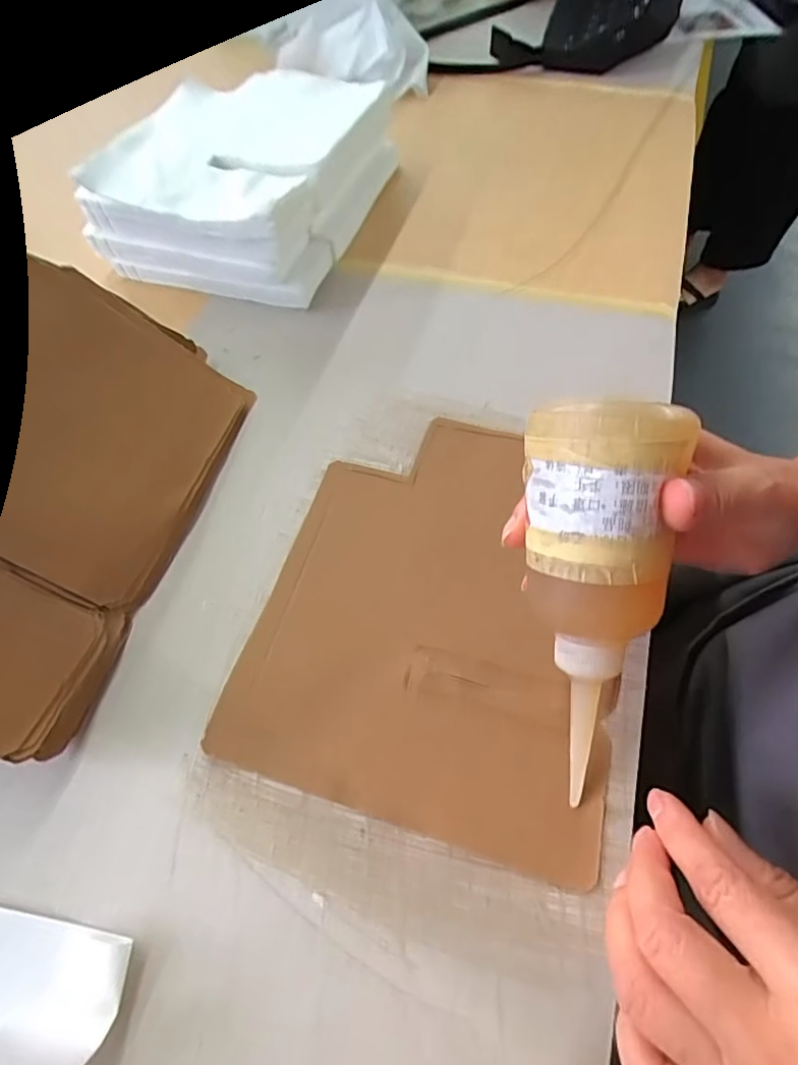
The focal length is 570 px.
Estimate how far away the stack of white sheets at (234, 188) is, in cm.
49.2
